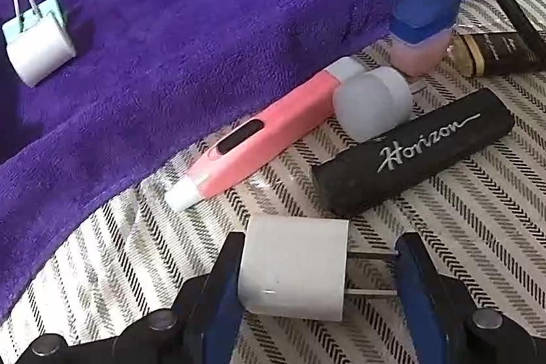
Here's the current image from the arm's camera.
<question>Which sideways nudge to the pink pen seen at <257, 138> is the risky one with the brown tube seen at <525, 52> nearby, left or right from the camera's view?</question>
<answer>right</answer>
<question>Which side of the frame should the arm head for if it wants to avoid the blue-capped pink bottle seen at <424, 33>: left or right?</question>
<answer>left</answer>
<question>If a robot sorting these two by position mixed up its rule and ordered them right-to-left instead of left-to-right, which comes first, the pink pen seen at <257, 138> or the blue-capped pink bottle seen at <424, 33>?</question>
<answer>the blue-capped pink bottle</answer>
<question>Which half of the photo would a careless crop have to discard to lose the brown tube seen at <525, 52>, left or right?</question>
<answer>right</answer>
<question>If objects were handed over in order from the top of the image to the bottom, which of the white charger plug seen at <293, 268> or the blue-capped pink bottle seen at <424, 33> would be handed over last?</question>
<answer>the white charger plug</answer>
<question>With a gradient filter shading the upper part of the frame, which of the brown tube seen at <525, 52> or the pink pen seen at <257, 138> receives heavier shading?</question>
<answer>the brown tube</answer>
